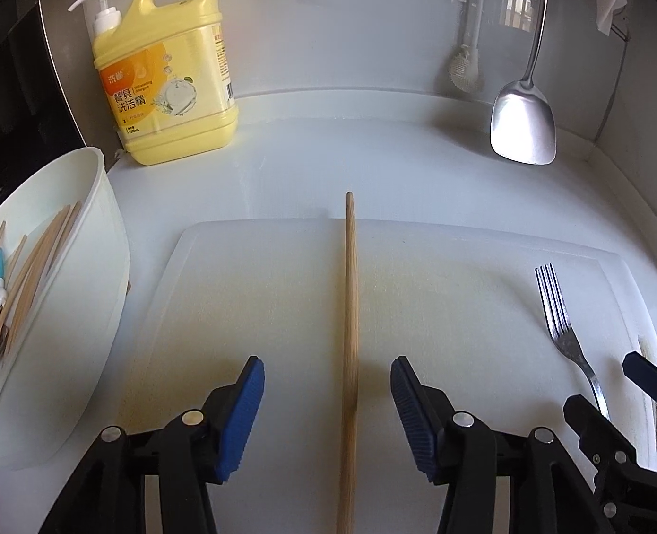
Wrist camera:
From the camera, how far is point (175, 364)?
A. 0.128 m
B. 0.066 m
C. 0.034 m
A. 0.128 m

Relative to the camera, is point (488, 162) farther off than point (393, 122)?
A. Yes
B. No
B. No

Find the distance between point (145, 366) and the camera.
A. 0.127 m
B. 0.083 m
A. 0.127 m

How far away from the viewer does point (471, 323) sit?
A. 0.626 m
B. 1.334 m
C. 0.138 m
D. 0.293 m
C. 0.138 m

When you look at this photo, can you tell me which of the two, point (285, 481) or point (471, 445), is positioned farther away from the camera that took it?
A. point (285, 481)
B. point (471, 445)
A. point (285, 481)

